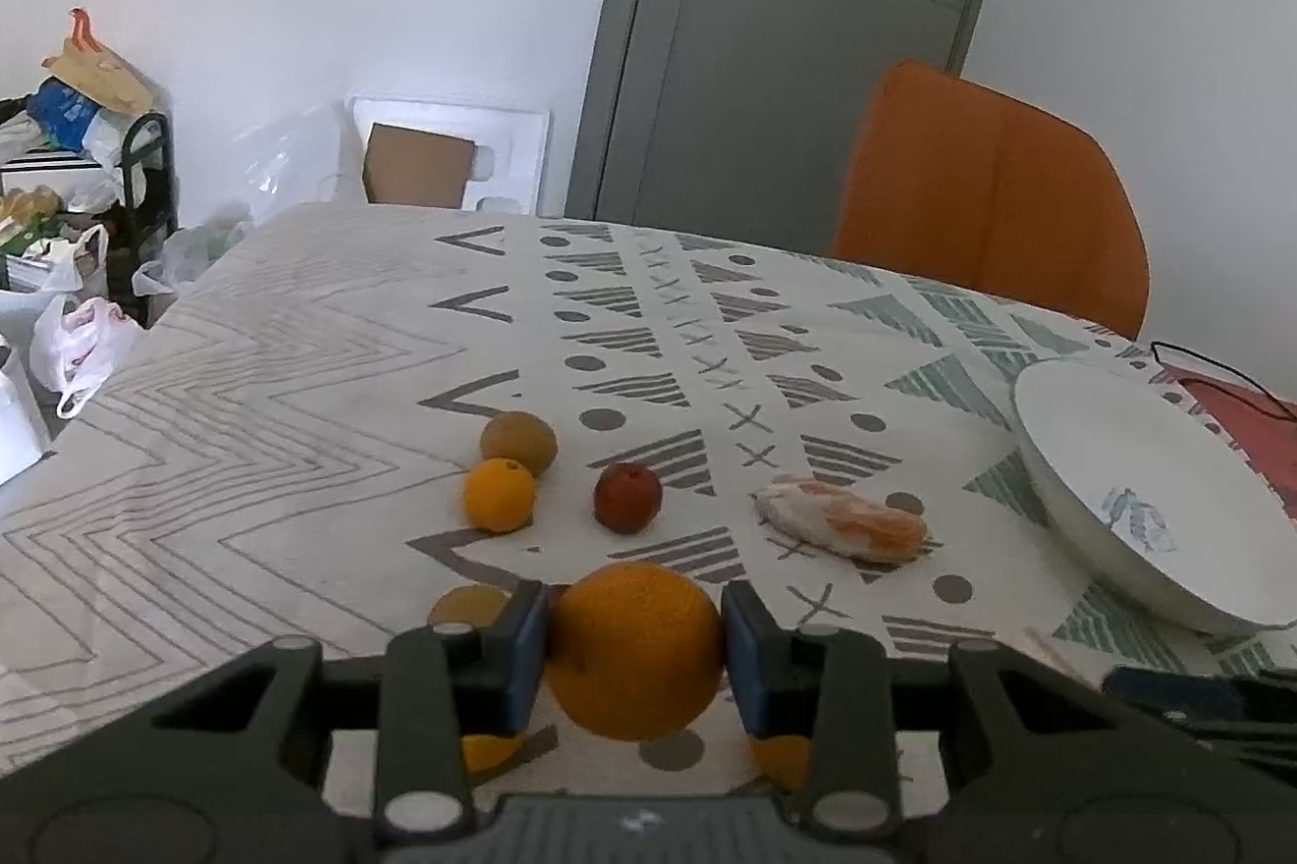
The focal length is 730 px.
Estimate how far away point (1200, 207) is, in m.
0.900
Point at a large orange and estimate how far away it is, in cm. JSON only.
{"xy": [632, 635], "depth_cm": 13.3}
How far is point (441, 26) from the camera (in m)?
1.403
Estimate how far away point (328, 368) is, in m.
0.299
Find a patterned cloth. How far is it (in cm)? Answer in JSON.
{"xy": [266, 480], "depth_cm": 23.6}
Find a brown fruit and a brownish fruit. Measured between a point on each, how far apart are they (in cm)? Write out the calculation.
Brown fruit: pixel (626, 498), depth ≈ 25.3 cm
Brownish fruit: pixel (517, 436), depth ≈ 25.8 cm
Difference in the image plane ≈ 4.4 cm
Depth difference = 25.8 − 25.3 = 0.5 cm
Total distance = √(difference in the image plane² + depth difference²) = √(4.4² + 0.5²) = 4.4 cm
